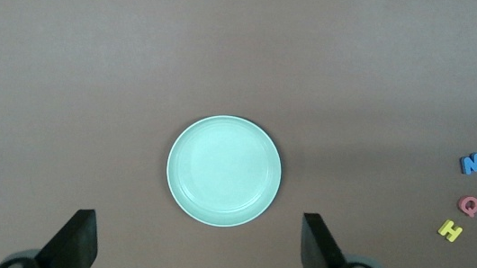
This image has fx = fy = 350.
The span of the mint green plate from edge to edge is 0.199 metres.
